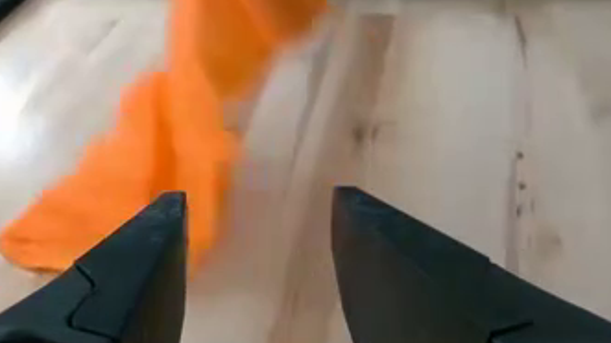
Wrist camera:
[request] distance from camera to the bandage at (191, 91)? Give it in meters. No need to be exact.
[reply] 0.30 m
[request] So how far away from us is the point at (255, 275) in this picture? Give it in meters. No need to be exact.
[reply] 0.35 m
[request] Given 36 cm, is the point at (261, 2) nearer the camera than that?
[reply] yes
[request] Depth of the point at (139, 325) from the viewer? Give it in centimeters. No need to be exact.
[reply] 6 cm
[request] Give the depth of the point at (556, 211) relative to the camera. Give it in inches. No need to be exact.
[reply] 15 in
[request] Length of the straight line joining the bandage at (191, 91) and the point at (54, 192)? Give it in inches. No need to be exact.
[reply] 6 in
